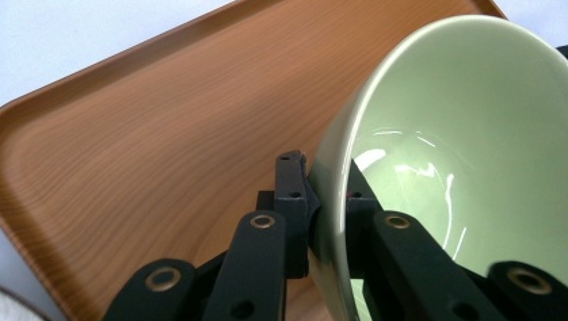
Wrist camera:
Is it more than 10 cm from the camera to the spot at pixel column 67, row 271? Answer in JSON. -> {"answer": true}
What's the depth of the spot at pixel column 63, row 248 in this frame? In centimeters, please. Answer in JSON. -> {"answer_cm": 13.9}
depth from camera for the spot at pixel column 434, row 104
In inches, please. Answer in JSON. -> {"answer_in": 5.1}
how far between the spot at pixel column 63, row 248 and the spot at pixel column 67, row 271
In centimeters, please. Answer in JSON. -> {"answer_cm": 1.1}
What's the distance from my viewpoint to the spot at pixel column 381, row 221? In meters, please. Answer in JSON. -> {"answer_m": 0.071}
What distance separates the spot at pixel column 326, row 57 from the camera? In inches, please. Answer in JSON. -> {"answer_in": 8.3}
